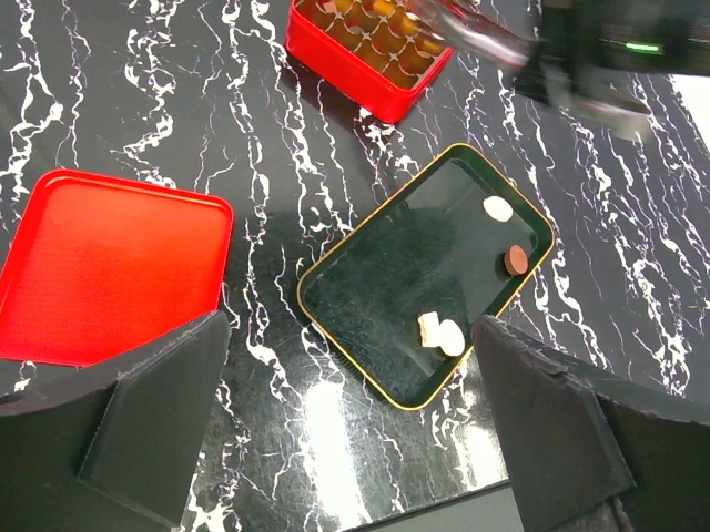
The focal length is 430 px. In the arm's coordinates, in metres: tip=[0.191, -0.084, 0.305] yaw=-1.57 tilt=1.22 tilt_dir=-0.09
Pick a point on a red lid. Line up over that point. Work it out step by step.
Red lid: at (117, 261)
Spot straight below the gripper: (272, 389)
Offset right in the image ≈ -0.158 m
Offset up in the image ≈ 0.115 m
Image right, in the arm's axes = (cos(yaw), sin(yaw)) = (cos(-1.57), sin(-1.57)) = (0.001, -1.000)
Image up, in the arm's axes = (-sin(yaw), cos(yaw)) = (1.000, 0.001)
Move = offset right × image right + offset up × image up = -0.158 × (0.001, -1.000) + 0.115 × (1.000, 0.001) = (0.115, 0.158) m
Target = tip + move = (0.191, -0.084) + (0.115, 0.158) = (0.306, 0.074) m
Length of the move = √(0.115² + 0.158²) = 0.195 m
Lined up before the move (within 0.02 m)? 0.195 ≥ 0.02, so no
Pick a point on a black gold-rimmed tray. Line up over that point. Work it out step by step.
Black gold-rimmed tray: at (425, 254)
Spot straight below the gripper: (272, 389)
Offset right in the image ≈ 0.166 m
Offset up in the image ≈ 0.160 m
Image right, in the arm's axes = (cos(yaw), sin(yaw)) = (cos(-1.57), sin(-1.57)) = (0.001, -1.000)
Image up, in the arm's axes = (-sin(yaw), cos(yaw)) = (1.000, 0.001)
Move = offset right × image right + offset up × image up = 0.166 × (0.001, -1.000) + 0.160 × (1.000, 0.001) = (0.160, -0.166) m
Target = tip + move = (0.191, -0.084) + (0.160, -0.166) = (0.351, -0.250) m
Length of the move = √(0.160² + (-0.166)²) = 0.231 m
Lined up before the move (within 0.02 m)? 0.231 ≥ 0.02, so no
